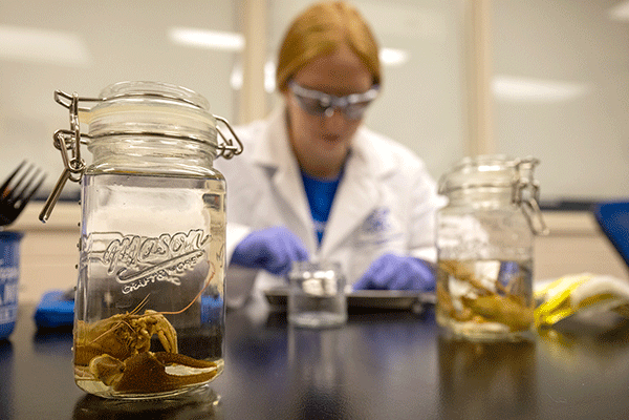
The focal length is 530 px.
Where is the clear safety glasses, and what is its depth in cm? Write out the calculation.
Pixel: (332, 102)
Opposite edges: (295, 97), (368, 104)
Size in pixels = √((368 - 295)² + (104 - 97)²) = 73 px
Real size ≈ 12.5 cm
Distance from the camera = focal length · real size / size in pixels = 530 · 12.5 / 73 = 90.8 cm
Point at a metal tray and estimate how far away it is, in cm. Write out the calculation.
Pixel: (367, 298)
Opposite edges: (264, 294), (434, 300)
Size in pixels = √((434 - 264)² + (300 - 294)²) = 170 px
Real size ≈ 20.2 cm
Distance from the camera = focal length · real size / size in pixels = 530 · 20.2 / 170 = 63.0 cm
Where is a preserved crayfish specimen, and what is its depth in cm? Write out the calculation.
Pixel: (135, 355)
Opposite edges: (74, 347), (221, 363)
Size in pixels = √((221 - 74)² + (363 - 347)²) = 148 px
Real size ≈ 7.7 cm
Distance from the camera = focal length · real size / size in pixels = 530 · 7.7 / 148 = 27.6 cm
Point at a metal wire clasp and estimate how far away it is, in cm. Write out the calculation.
Pixel: (77, 139)
Opposite edges: (58, 149), (230, 126)
Size in pixels = √((230 - 58)² + (149 - 126)²) = 174 px
Real size ≈ 9.9 cm
Distance from the camera = focal length · real size / size in pixels = 530 · 9.9 / 174 = 30.2 cm
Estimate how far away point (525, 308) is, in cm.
44.3
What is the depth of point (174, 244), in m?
0.288
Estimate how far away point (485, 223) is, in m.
0.463
